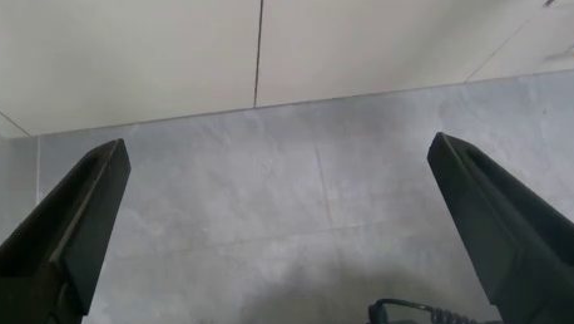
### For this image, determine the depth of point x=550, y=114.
952 mm

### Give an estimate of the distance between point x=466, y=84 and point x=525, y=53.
199 mm

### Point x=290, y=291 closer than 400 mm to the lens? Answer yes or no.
no

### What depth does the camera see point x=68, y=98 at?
574 mm

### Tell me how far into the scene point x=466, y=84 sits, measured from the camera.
942 mm

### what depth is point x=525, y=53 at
744 mm

